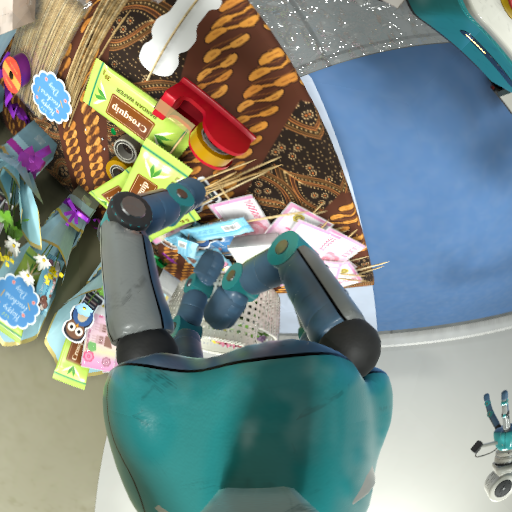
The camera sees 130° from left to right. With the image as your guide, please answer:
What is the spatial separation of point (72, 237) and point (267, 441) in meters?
0.44

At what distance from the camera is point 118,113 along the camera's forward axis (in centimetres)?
18.4

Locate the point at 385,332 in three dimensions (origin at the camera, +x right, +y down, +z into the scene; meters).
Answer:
(0.939, 0.555, 1.384)

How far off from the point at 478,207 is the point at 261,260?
29.26 inches

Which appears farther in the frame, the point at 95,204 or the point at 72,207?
the point at 95,204

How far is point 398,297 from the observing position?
93.0 cm

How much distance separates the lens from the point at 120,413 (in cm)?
2.8

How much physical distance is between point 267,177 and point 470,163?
1.760 ft

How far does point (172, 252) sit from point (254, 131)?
0.33m

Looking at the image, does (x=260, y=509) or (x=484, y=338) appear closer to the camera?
(x=260, y=509)

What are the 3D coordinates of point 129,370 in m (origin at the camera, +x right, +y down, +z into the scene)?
(-0.024, 0.021, 0.034)

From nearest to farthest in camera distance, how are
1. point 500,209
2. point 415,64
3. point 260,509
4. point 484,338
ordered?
point 260,509
point 415,64
point 500,209
point 484,338

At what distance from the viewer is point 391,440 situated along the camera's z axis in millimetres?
937

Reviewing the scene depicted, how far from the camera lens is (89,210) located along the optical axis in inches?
13.11

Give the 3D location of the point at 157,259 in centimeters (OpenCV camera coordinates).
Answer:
(-22.6, 0.8, 48.3)

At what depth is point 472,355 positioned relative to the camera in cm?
92.3

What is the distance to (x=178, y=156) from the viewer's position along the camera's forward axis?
236mm

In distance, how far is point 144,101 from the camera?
17.2cm

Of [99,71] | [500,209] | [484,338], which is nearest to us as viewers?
[99,71]

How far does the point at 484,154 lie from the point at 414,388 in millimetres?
1473

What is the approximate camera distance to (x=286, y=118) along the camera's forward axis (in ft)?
0.60

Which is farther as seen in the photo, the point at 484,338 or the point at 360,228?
the point at 484,338

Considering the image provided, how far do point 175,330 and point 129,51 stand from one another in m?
0.26
